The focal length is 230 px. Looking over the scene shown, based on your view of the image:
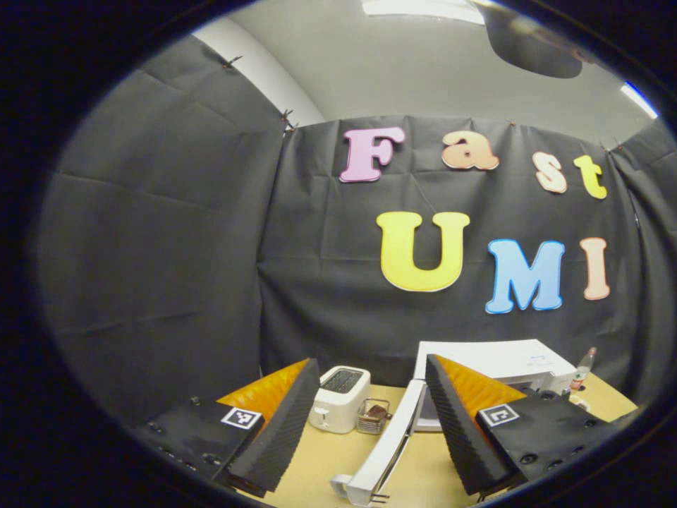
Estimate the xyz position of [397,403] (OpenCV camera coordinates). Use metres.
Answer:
(0.186, 0.604, 0.614)

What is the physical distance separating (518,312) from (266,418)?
3.048 feet

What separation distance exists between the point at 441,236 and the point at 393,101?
85.25 inches

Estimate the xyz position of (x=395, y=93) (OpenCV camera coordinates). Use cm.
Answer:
(52.0, -196.3, 177.6)

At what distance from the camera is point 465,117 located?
2.663 ft

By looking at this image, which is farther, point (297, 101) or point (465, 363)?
point (297, 101)

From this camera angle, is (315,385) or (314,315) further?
(314,315)

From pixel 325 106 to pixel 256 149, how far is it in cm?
198.4

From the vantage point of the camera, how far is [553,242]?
604 mm

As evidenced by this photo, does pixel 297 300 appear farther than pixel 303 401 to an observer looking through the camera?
Yes

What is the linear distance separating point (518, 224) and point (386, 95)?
2176mm

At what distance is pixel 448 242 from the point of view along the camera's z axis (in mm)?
763

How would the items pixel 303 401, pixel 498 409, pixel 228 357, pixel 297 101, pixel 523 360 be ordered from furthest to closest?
pixel 297 101 → pixel 228 357 → pixel 523 360 → pixel 303 401 → pixel 498 409

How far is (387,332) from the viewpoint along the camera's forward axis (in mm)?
767

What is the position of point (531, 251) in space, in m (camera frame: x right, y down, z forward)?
(0.753, -0.017, 0.650)

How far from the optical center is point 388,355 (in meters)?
0.751

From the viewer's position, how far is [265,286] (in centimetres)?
92.3

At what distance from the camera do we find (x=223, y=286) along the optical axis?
29.22 inches

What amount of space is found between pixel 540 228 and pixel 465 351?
2.135 ft

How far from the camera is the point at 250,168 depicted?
2.827 feet

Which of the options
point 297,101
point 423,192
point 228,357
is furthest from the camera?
point 297,101

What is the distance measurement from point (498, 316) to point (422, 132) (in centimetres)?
98.9

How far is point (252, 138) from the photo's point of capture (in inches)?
33.27
